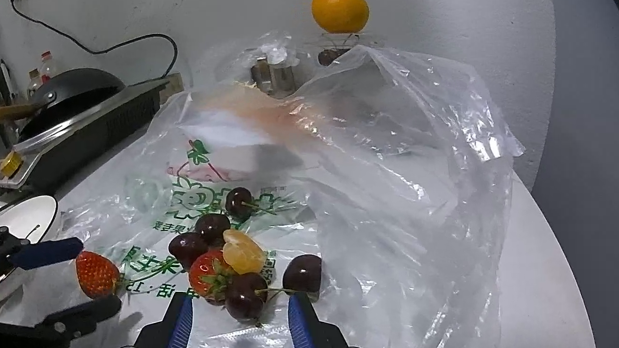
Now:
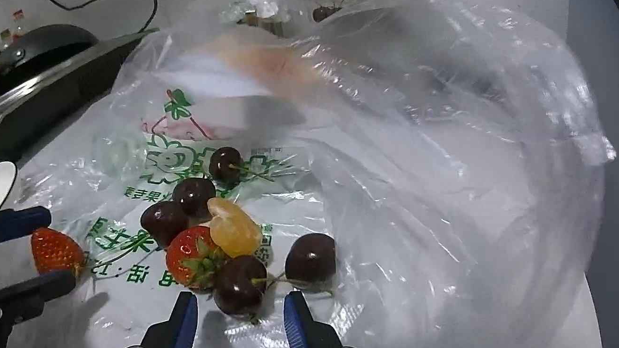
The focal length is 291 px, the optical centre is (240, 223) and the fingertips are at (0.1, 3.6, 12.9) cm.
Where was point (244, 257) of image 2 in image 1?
[249, 273]
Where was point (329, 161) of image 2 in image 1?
[321, 195]
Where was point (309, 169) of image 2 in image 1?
[306, 203]
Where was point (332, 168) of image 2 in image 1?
[323, 201]
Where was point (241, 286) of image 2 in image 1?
[247, 295]
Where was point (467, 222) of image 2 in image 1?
[429, 235]
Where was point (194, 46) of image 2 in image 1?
[210, 103]
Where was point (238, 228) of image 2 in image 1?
[245, 251]
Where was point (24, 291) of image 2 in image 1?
[81, 311]
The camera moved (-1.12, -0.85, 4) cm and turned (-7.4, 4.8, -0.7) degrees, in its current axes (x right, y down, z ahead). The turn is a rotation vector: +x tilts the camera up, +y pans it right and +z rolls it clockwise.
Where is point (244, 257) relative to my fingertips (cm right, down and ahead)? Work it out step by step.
In image 1: (249, 273)
Lens distortion: small
With the camera's turn undone = (249, 273) rotated by (7.4, -4.8, 0.7) degrees = (224, 235)
Shift in y = 235 - 257 = -22 px
Pixels from centre = 235 - 223 = 12 px
Depth = (focal length · move down - pixels from centre · move ahead) / shift = (291 · (-0.85) - 12 · 4) / (-22) = (-247.35 - 48) / (-22) = -295.35 / (-22) = 13.4 cm
Right of the camera = (x - centre x) · depth / focal length = (244 - 240) · 13.4 / 291 = 0.2 cm
Down from the camera = (y - centre y) · depth / focal length = (257 - 223) · 13.4 / 291 = 1.6 cm
From the fingertips = (right, down, depth) - fingertips = (0.2, 1.6, 13.4) - (0.1, 3.6, 12.9) = (0.1, -2.0, 0.5) cm
Between the fingers? no
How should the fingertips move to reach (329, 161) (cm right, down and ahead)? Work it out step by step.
In image 1: (321, 195)
Lens distortion: small
With the camera's turn undone = (321, 195) rotated by (7.4, -4.8, 0.7) degrees = (297, 158)
Shift in x = 297 - 329 = -32 px
Pixels from centre = 297 - 240 = 57 px
Depth = (focal length · move right - pixels from centre · move ahead) / shift = (291 · (-1.12) - 57 · 4) / (-32) = (-325.92 - 228) / (-32) = -553.92 / (-32) = 17.3 cm
Right of the camera ≈ 5.5 cm
Down from the camera ≈ -3.9 cm
From the fingertips = (right, down, depth) - fingertips = (5.5, -3.9, 17.3) - (0.1, 3.6, 12.9) = (5.4, -7.5, 4.4) cm
Between the fingers? no
